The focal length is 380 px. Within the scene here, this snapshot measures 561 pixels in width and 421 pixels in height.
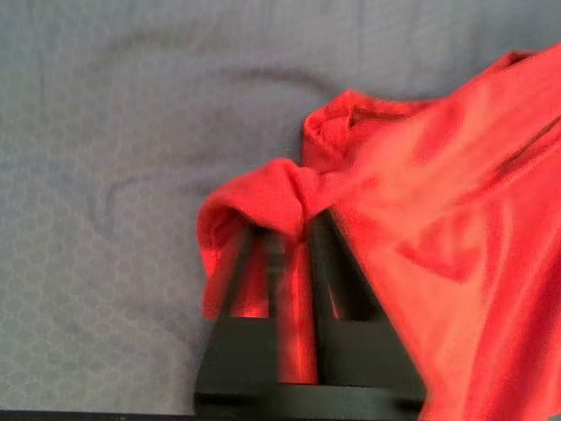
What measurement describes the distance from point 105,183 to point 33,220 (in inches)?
1.41

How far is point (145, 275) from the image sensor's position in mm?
186

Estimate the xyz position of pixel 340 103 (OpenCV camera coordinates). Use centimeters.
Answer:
(3.5, -6.4, 23.2)

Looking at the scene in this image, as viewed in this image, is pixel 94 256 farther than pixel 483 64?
No

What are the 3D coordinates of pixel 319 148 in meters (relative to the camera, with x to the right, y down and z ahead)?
(0.022, -0.035, 0.220)

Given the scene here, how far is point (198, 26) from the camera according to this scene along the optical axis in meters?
0.19

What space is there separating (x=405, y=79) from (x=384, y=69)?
0.02 meters

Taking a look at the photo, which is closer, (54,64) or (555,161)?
(54,64)

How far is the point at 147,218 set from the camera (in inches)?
7.40

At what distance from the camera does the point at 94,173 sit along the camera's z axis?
178mm

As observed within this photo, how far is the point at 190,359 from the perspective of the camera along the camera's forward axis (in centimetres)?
19.5

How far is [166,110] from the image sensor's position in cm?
19.2

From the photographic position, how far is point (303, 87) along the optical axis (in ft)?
0.75

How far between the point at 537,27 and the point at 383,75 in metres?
0.17

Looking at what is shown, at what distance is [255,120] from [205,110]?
0.03 m

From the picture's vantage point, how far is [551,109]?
9.31 inches

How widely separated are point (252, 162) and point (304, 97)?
53 millimetres

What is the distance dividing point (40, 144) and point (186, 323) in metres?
0.11

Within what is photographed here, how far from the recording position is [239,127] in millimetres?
208

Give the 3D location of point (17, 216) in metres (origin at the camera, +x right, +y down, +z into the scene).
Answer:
(-0.119, 0.002, 0.165)
